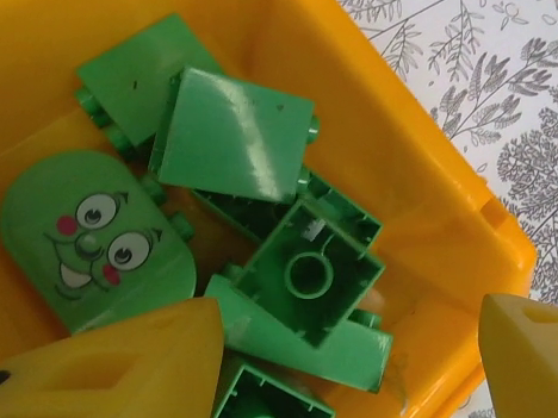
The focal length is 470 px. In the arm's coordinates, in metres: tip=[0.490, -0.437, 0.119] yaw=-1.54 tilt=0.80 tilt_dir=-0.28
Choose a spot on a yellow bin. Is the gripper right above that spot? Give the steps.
Yellow bin: at (434, 160)
Going straight down, the gripper lands at: (300, 308)
Error right in the image ≈ 0.027 m
Error up in the image ≈ 0.039 m
Image right, in the arm's axes = (cos(yaw), sin(yaw)) = (cos(-1.54), sin(-1.54)) = (0.031, -1.000)
Image up, in the arm's axes = (-sin(yaw), cos(yaw)) = (1.000, 0.031)
Move = error right × image right + error up × image up = 0.027 × (0.031, -1.000) + 0.039 × (1.000, 0.031) = (0.040, -0.026) m
Target = tip + move = (0.490, -0.437) + (0.040, -0.026) = (0.530, -0.463) m
Distance to move = √(0.040² + (-0.026)²) = 0.048 m
Lined up (within 0.02 m)? 0.048 ≥ 0.02, so no
